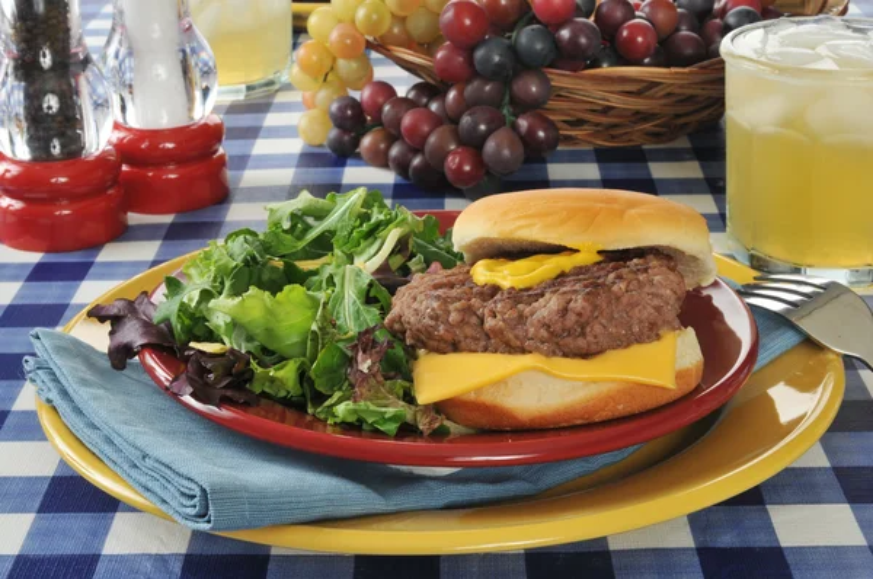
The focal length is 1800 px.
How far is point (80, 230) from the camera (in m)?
0.912
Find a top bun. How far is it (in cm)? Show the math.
Location: (587, 227)
Edges: (459, 218), (709, 239)
Apparent span = sqrt((709 - 459)^2 + (239 - 218)^2) = 251 px
Physical span: about 9.6 cm
Depth = focal length * physical span / apparent span = 1800 * 9.6 / 251 = 68.8 cm
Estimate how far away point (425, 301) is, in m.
0.666
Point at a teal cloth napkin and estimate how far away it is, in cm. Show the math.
Location: (258, 469)
Edges: (42, 399), (799, 341)
Apparent span = sqrt((799 - 42)^2 + (399 - 341)^2) = 759 px
Physical span: about 26.4 cm
Depth = focal length * physical span / apparent span = 1800 * 26.4 / 759 = 62.6 cm
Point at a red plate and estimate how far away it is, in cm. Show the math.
Location: (511, 447)
Edges: (170, 394), (751, 368)
Apparent span = sqrt((751 - 170)^2 + (394 - 368)^2) = 582 px
Physical span: about 20.4 cm
Depth = focal length * physical span / apparent span = 1800 * 20.4 / 582 = 63.1 cm
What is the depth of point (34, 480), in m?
0.663
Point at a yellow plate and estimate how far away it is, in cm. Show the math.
Location: (568, 506)
Edges: (85, 477), (824, 431)
Apparent span = sqrt((824 - 85)^2 + (477 - 431)^2) = 740 px
Physical span: about 25.5 cm
Depth = focal length * physical span / apparent span = 1800 * 25.5 / 740 = 62.0 cm
